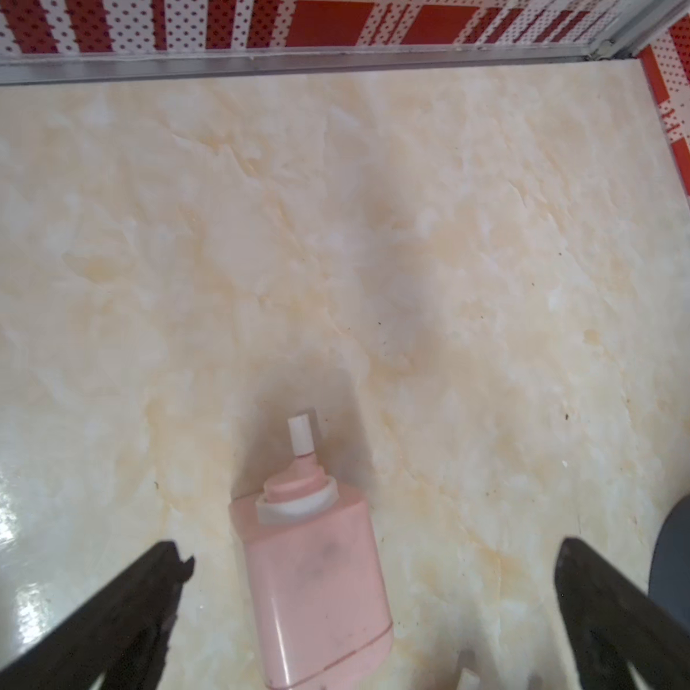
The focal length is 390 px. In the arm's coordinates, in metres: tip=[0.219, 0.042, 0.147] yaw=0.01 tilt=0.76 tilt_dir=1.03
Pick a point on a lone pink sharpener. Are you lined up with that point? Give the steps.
Lone pink sharpener: at (315, 585)
Spot straight below the gripper: (290, 501)
Error right in the picture ≈ 0.009 m
Error up in the picture ≈ -0.028 m
Picture right, in the arm's axes = (cos(yaw), sin(yaw)) = (cos(0.01), sin(0.01)) = (1.000, 0.010)
Picture up, in the arm's axes = (-sin(yaw), cos(yaw)) = (-0.010, 1.000)
Move = error right · picture right + error up · picture up = 0.009 · (1.000, 0.010) + (-0.028) · (-0.010, 1.000) = (0.009, -0.028) m
Goal = tip + move = (0.219, 0.042) + (0.009, -0.028) = (0.228, 0.014) m
Distance to move = √(0.009² + (-0.028)²) = 0.029 m
Lined up (within 0.02 m)? 0.029 ≥ 0.02, so no
